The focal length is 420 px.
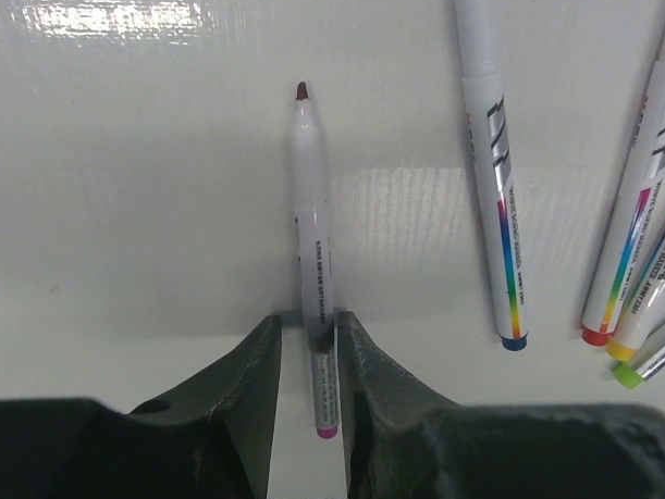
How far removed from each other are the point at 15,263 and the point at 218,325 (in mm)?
62

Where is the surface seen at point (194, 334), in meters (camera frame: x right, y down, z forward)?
(-0.047, 0.029, 0.143)

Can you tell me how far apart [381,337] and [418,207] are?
5.1 centimetres

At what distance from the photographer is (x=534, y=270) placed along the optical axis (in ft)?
0.464

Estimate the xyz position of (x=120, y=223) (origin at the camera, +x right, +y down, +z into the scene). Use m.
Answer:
(-0.061, -0.007, 0.120)

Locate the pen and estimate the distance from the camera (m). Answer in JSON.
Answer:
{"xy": [310, 202], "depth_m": 0.116}

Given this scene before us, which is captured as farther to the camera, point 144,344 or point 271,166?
point 144,344

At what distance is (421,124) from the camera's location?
0.113 meters

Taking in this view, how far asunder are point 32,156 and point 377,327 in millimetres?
114

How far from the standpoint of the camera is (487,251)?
135 millimetres

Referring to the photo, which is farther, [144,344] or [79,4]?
[144,344]

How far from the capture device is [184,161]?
0.113m

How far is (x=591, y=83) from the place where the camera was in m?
0.112

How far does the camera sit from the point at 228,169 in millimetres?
115

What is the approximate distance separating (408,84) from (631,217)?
86 millimetres

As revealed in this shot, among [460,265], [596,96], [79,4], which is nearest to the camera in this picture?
[79,4]

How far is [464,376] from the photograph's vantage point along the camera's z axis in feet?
0.542

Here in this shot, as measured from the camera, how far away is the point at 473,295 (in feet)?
0.475
